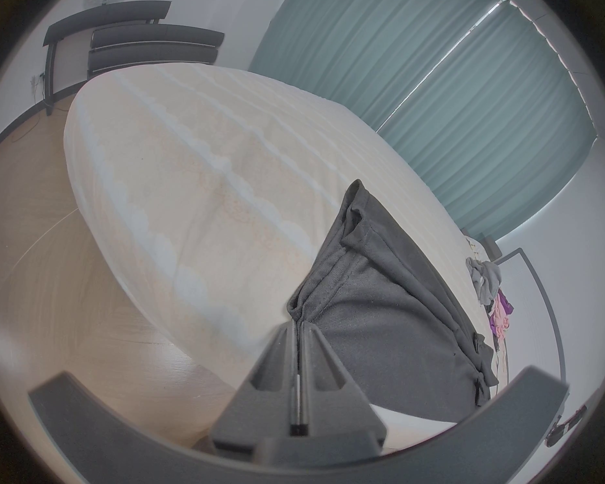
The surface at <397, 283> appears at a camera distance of 6 inches.
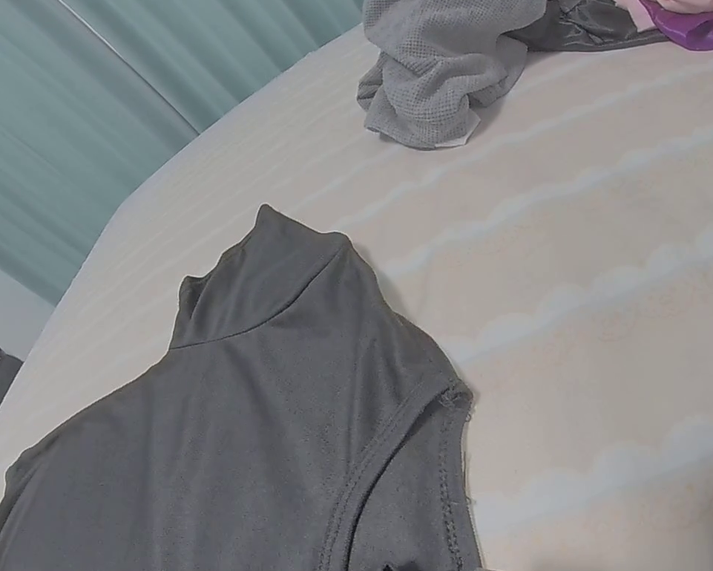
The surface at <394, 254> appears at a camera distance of 10 inches.
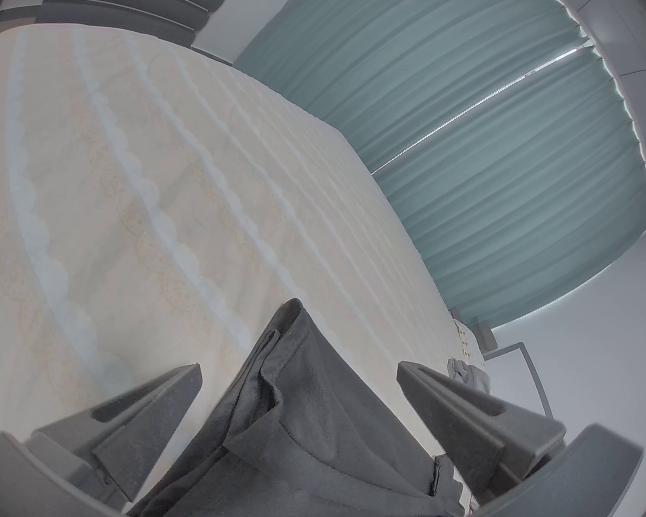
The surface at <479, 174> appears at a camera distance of 51 inches.
